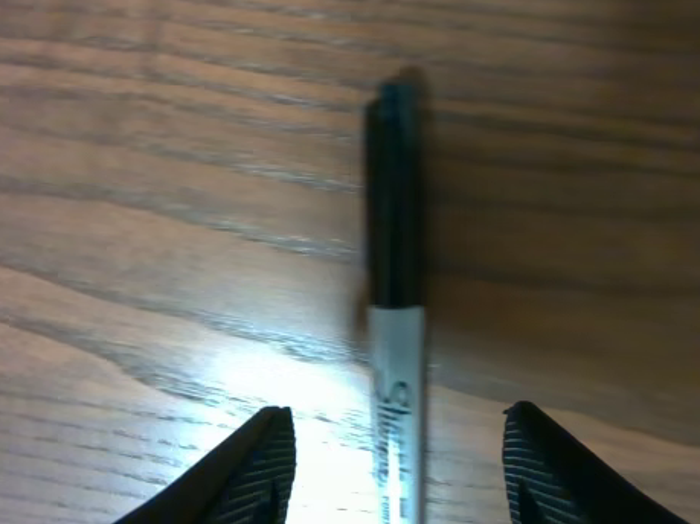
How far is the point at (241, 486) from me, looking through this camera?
Its depth is about 0.073 m.
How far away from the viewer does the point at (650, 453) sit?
Approximately 0.116 m.
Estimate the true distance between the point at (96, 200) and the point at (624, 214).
0.131 m
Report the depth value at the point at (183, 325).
Somewhere near 0.132 m.
